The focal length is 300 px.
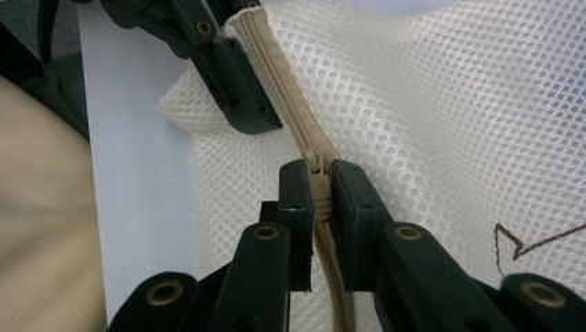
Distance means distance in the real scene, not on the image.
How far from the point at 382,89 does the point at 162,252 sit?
0.127 m

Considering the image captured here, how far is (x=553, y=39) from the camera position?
0.477ft

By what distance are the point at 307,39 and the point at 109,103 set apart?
11.9cm

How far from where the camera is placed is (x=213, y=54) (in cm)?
12.4

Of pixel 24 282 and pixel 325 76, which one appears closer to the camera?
pixel 325 76

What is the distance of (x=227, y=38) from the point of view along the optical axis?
0.119 metres

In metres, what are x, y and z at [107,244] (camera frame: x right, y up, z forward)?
(-0.092, -0.039, 0.149)

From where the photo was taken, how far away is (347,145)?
0.320 feet

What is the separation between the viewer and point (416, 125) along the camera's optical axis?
13.2 cm

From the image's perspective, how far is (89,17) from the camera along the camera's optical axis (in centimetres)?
18.2

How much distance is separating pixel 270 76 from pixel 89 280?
18.2 centimetres

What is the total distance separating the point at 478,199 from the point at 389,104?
0.069 meters

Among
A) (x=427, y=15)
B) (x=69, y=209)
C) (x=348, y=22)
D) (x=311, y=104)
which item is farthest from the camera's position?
(x=69, y=209)

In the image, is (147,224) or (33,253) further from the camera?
(33,253)

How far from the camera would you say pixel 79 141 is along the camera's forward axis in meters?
0.219

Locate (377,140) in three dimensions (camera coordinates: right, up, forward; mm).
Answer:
(32, 10, 114)

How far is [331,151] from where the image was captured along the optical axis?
0.325ft

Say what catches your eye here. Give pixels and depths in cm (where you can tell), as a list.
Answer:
- tan sleeve (43,223): 18.6 cm
- zipper slider (315,187)
